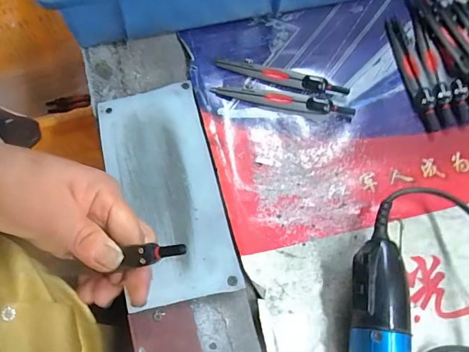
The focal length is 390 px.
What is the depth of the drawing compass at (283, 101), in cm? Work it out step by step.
Edge pixels: (213, 93), (355, 112)
Real size ≈ 13.5 cm
Size in pixels = √((355 − 213)² + (112 − 93)²) = 143 px
Distance = focal length × real size ÷ size in pixels = 390 × 13.5 ÷ 143 = 36.8 cm
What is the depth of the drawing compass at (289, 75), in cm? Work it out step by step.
Edge pixels: (215, 66), (349, 91)
Real size ≈ 13.0 cm
Size in pixels = √((349 − 215)² + (91 − 66)²) = 136 px
Distance = focal length × real size ÷ size in pixels = 390 × 13.0 ÷ 136 = 37.3 cm
